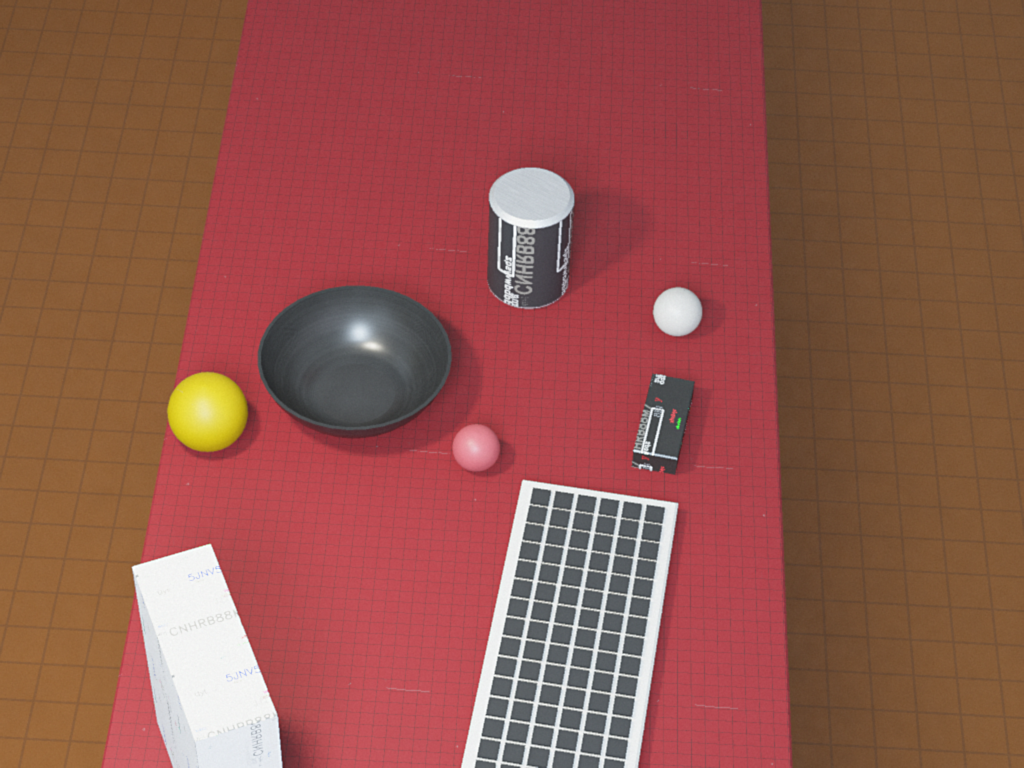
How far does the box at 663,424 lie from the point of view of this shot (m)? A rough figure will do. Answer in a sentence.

It's about 1.9 meters away.

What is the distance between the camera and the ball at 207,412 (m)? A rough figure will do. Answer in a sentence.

The ball at 207,412 sits about 1.9 meters away.

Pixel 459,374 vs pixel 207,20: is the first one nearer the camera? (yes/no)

yes

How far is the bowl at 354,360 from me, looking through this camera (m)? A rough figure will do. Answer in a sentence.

It's roughly 2.0 meters from the lens.

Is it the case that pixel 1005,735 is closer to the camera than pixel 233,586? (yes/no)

no

